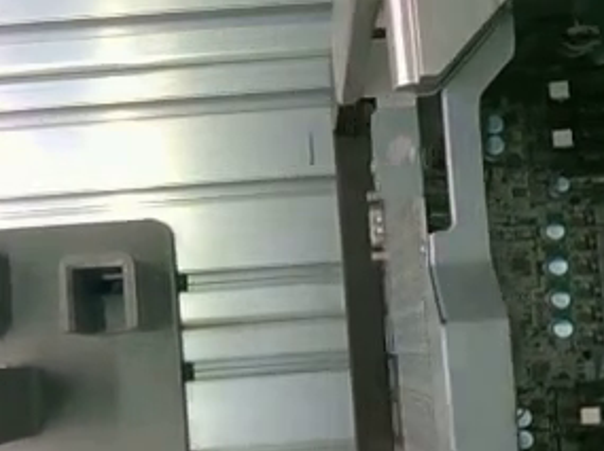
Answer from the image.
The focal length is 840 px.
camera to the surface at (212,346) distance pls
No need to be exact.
Roughly 372 millimeters.
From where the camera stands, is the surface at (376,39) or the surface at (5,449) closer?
The surface at (376,39).
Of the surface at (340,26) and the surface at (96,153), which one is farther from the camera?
The surface at (96,153).
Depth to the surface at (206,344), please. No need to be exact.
Roughly 372 millimeters.
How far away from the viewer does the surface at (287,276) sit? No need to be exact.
Roughly 375 millimeters.
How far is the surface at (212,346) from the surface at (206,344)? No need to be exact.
Roughly 3 millimeters.
